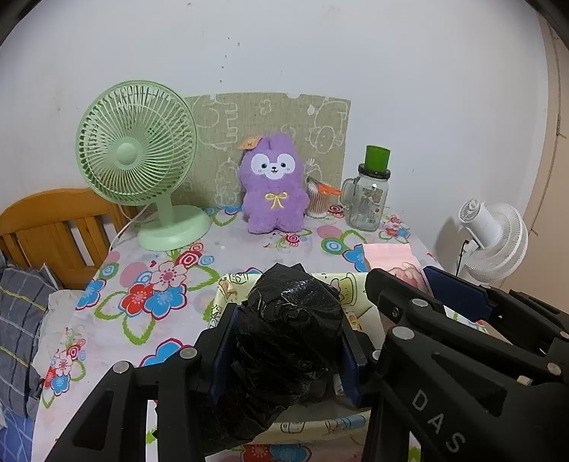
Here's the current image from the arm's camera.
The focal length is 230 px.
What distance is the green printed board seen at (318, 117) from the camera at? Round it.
51 cm.

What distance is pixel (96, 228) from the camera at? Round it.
53 cm.

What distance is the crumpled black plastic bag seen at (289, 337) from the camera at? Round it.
8 cm.

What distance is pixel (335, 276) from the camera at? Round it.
24 cm.

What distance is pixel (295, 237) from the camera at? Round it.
48 cm.

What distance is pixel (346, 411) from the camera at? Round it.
19 cm.

